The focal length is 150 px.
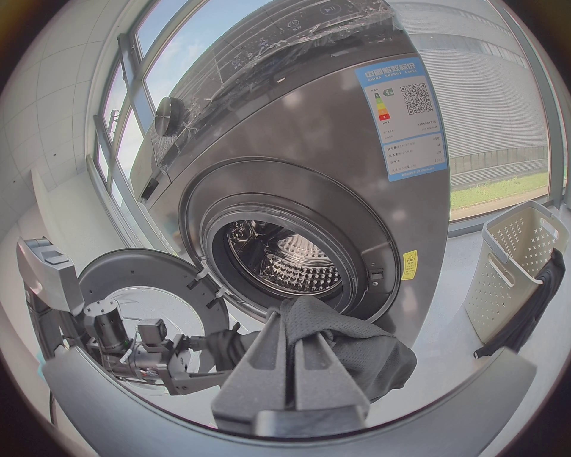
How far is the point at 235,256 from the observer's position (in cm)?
43.0

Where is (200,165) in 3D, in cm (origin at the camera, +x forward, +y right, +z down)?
(19.9, -12.5, -9.1)

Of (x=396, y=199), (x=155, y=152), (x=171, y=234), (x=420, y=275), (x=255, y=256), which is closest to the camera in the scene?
(x=396, y=199)

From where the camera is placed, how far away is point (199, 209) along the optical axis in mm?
262

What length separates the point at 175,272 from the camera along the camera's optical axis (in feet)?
1.037

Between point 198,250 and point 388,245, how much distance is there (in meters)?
0.389

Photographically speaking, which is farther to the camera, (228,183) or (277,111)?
(228,183)

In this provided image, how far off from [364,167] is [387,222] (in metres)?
0.069

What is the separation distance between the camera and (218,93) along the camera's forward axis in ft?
0.423

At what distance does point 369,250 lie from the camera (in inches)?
7.60

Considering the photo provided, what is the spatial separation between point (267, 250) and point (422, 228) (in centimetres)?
57.2

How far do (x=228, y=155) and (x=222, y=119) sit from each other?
45 millimetres

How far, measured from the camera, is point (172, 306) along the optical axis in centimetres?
30.6

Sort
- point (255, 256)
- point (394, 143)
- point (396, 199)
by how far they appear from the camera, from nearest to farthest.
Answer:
point (394, 143) < point (396, 199) < point (255, 256)

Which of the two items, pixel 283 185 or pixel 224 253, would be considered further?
pixel 224 253

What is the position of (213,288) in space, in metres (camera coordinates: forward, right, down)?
(0.384, -0.199, 0.167)

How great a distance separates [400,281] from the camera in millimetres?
194

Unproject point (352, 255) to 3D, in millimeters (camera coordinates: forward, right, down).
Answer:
(209, 95, 39)

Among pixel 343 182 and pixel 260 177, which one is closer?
pixel 343 182

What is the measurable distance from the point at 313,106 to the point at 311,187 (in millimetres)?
86

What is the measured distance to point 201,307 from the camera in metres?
0.352

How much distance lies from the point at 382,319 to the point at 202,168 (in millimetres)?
421

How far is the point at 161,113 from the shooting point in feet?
0.512
